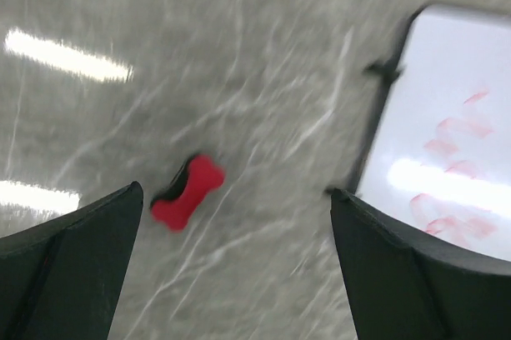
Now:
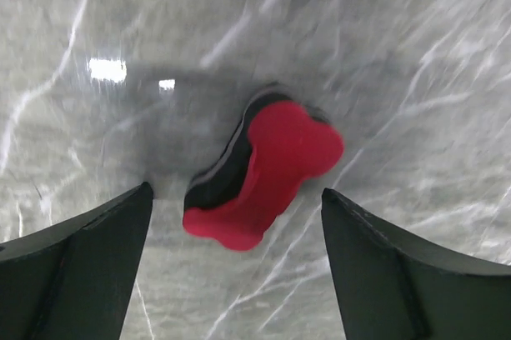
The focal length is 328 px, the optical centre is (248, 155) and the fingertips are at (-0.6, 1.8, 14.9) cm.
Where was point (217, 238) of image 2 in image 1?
[169, 224]
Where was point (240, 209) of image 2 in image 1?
[180, 203]
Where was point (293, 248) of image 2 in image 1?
[198, 244]
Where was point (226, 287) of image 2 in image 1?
[156, 274]
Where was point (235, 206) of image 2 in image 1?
[178, 201]
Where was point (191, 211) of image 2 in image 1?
[158, 201]
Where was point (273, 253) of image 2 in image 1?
[187, 247]
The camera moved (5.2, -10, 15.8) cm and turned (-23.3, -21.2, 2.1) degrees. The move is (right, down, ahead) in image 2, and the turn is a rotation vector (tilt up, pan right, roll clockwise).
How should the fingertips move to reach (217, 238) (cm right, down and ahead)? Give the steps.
Same point in image 1: (169, 224)
Lens distortion: small
Corrected for the turn = (169, 224) rotated by (23.3, 21.2, -2.1) degrees = (294, 88)
Shift in y = 88 - 238 = -150 px
Pixels from centre = 88 - 155 = -67 px
Depth = (focal length * move down - pixels from centre * move ahead) / shift = (328 * (-10) - (-67) * 15.8) / (-150) = (-3280 - (-1058.6)) / (-150) = -2221.4 / (-150) = 14.8 cm
Right of the camera = (x - centre x) * depth / focal length = (217 - 248) * 14.8 / 328 = -1.4 cm
Down from the camera = (y - centre y) * depth / focal length = (238 - 155) * 14.8 / 328 = 3.7 cm
Offset = (right, down, depth) - fingertips = (-1.4, 3.7, 14.8) - (-0.6, 1.8, 14.9) = (-0.8, 1.9, -0.1) cm
Is that point where the fingertips would close? maybe
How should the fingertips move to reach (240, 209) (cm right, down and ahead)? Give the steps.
Same point in image 1: (180, 203)
Lens distortion: small
Corrected for the turn = (180, 203) rotated by (23.3, 21.2, -2.1) degrees = (304, 66)
Shift in y = 66 - 209 = -143 px
Pixels from centre = 66 - 155 = -89 px
Depth = (focal length * move down - pixels from centre * move ahead) / shift = (328 * (-10) - (-89) * 15.8) / (-143) = (-3280 - (-1406.2)) / (-143) = -1873.8 / (-143) = 13.1 cm
Right of the camera = (x - centre x) * depth / focal length = (240 - 248) * 13.1 / 328 = -0.3 cm
Down from the camera = (y - centre y) * depth / focal length = (209 - 155) * 13.1 / 328 = 2.2 cm
Offset = (right, down, depth) - fingertips = (-0.3, 2.2, 13.1) - (-0.6, 1.8, 14.9) = (0.3, 0.4, -1.8) cm
Is that point where the fingertips would close? maybe
